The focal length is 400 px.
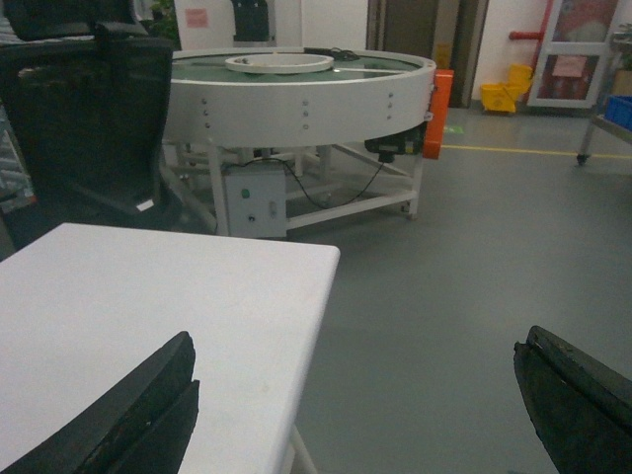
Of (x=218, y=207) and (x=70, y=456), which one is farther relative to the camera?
(x=218, y=207)

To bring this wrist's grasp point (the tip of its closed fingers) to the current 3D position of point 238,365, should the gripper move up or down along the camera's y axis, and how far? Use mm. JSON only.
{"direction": "down", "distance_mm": 101}

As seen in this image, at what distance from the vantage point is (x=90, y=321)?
48.1cm

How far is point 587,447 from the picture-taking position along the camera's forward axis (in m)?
0.08

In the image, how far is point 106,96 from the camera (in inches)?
40.63

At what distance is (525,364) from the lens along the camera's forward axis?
10.2 centimetres

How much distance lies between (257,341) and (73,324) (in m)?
0.23

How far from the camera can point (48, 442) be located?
66mm

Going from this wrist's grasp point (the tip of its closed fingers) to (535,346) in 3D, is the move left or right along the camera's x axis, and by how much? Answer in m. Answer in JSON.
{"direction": "right", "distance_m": 0.042}

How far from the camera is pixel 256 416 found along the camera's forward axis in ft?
1.19

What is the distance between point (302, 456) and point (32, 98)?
99.6cm

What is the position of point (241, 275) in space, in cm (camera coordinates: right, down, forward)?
(-11.8, 3.9, 56.4)

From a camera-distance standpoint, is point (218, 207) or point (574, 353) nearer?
point (574, 353)

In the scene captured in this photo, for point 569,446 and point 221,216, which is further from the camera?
point 221,216

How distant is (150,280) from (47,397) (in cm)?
19.7

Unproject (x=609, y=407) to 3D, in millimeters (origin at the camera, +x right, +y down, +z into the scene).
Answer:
(53, 30, 74)

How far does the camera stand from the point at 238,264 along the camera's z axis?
1.925ft

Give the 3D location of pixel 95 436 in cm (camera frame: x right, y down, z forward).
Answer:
(-3.8, 3.2, 6.6)

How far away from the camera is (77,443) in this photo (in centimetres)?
6.5

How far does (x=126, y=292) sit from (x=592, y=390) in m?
0.55

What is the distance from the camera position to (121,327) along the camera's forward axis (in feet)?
1.55

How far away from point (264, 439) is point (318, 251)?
1.050ft

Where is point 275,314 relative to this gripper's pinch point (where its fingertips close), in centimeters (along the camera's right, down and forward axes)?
(-7.0, 6.0, 38.9)

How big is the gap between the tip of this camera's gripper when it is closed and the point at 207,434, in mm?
305

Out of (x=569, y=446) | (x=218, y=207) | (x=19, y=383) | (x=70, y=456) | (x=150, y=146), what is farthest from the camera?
(x=218, y=207)

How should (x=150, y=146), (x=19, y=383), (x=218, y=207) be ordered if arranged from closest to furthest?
(x=19, y=383), (x=150, y=146), (x=218, y=207)

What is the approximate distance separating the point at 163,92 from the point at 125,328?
0.96 m
